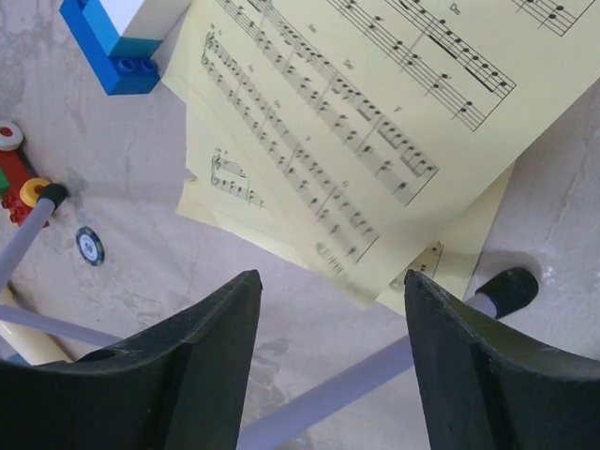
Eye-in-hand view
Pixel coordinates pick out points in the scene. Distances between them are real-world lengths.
- distance point (194, 217) to point (139, 142): 0.074 m
- tripod leg pixel: (332, 394)
- distance camera to point (395, 395): 0.261 m
- point (568, 177)/the blue-and-white brick farther from lens: the blue-and-white brick
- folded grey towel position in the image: not in view
